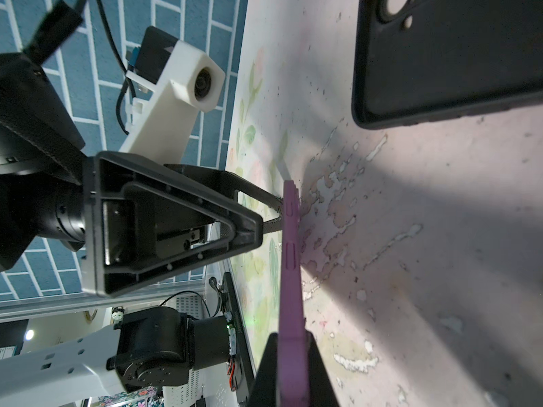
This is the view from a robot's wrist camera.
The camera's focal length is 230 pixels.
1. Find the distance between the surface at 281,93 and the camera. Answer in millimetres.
The range from the camera to the surface at 281,93 is 238mm.
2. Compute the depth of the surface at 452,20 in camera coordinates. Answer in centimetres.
The distance from the camera to the surface at 452,20 is 8.5cm.
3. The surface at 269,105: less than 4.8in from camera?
no
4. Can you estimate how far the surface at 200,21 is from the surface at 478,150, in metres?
The real-world distance between the surface at 478,150 and the surface at 200,21 is approximately 0.457m.
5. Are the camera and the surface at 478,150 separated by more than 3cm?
yes
